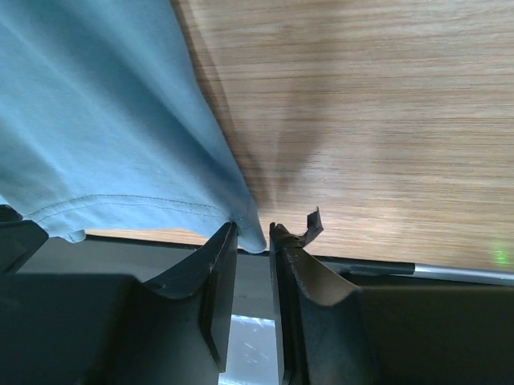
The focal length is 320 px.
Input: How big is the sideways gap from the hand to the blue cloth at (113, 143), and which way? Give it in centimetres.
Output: left by 6.2 centimetres
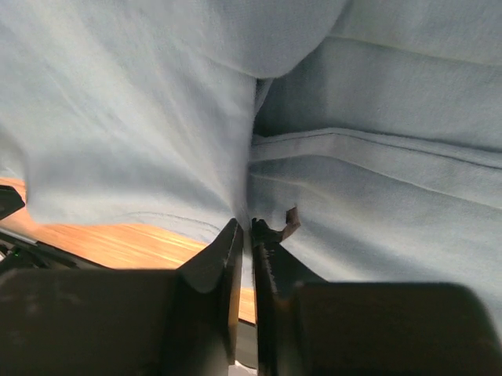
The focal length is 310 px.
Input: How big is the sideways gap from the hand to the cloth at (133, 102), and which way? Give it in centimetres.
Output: left by 5.5 centimetres
